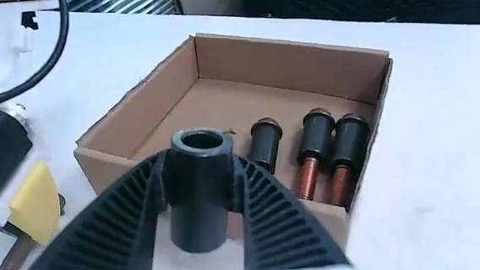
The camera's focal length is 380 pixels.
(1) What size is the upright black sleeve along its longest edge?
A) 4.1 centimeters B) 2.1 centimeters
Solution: A
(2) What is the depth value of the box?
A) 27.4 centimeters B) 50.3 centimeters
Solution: A
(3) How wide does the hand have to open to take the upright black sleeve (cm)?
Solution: 2.0 centimeters
